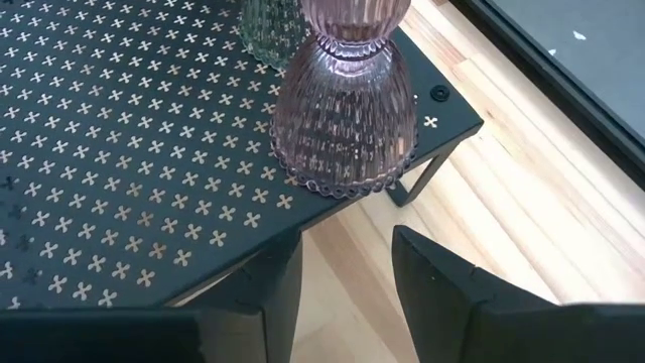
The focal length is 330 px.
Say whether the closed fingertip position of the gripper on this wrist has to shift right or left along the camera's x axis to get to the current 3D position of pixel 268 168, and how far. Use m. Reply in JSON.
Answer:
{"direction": "left", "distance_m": 0.034}

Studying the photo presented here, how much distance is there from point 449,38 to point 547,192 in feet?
0.627

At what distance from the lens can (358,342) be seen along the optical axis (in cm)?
24.8

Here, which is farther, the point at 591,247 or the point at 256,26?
the point at 591,247

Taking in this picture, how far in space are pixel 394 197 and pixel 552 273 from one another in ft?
0.469

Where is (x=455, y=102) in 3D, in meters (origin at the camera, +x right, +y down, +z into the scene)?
(0.068, -0.041, 0.165)

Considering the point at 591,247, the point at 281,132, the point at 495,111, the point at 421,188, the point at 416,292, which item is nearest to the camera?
the point at 416,292

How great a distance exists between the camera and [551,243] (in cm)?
27.6

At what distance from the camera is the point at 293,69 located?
0.132m

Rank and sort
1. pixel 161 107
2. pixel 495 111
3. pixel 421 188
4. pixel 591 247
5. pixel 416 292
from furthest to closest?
pixel 495 111, pixel 591 247, pixel 421 188, pixel 161 107, pixel 416 292

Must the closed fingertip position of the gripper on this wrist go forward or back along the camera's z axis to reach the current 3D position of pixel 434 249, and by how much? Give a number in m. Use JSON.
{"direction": "back", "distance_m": 0.023}

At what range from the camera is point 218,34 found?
184 mm

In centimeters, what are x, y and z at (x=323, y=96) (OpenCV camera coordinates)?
(0.1, -3.4, 12.7)

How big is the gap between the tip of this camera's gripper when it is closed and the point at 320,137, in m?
0.048

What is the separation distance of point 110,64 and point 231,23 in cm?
6.9

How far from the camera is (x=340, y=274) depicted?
0.873ft

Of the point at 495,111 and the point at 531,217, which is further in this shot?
the point at 495,111

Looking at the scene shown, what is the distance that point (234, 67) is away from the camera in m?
0.176

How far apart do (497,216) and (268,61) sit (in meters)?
0.234

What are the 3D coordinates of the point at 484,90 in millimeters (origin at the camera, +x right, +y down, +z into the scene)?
(169, -96, 334)

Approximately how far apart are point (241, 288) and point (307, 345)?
0.210 m

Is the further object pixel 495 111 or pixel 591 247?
pixel 495 111

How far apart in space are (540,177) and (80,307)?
13.69 inches

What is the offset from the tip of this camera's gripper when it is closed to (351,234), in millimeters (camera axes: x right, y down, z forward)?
(16, 25, 169)

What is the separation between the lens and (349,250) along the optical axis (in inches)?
10.76

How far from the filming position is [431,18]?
37.0 centimetres

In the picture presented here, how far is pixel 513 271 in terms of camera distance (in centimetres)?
26.8
